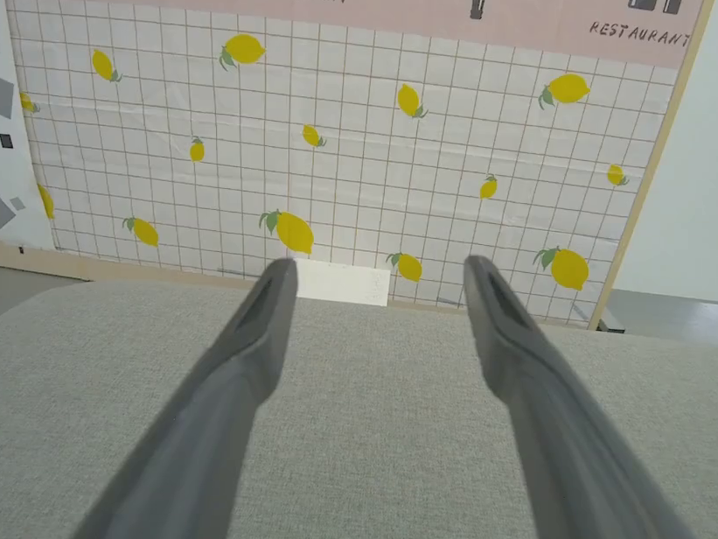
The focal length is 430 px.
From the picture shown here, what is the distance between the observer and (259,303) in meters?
0.093

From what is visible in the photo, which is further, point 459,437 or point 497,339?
point 459,437

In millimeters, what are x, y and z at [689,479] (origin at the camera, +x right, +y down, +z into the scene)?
(201, 128, 259)

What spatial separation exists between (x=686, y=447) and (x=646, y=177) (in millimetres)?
655

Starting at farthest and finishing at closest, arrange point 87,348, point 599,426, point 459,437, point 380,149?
point 380,149, point 87,348, point 459,437, point 599,426

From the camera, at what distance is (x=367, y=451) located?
262mm

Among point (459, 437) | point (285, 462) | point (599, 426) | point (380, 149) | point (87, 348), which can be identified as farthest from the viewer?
point (380, 149)

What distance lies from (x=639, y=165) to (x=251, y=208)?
2.480 feet

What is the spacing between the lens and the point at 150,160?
0.853 meters

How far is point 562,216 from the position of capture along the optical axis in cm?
82.6

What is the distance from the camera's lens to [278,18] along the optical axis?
2.323ft

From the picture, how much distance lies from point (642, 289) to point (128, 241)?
4.089 ft

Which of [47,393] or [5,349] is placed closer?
[47,393]

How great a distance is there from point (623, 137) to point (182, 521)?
89.5 centimetres

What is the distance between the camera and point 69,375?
0.303 meters

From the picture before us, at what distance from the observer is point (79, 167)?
875mm

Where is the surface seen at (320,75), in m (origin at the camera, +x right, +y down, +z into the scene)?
(-0.071, -0.350, 0.748)

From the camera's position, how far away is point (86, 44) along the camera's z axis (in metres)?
0.753

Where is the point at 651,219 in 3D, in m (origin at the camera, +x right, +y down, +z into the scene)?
(0.690, -0.119, 0.986)

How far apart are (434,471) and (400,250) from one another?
664 millimetres

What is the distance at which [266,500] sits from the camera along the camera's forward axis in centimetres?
23.0

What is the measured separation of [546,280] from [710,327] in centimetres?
51.1
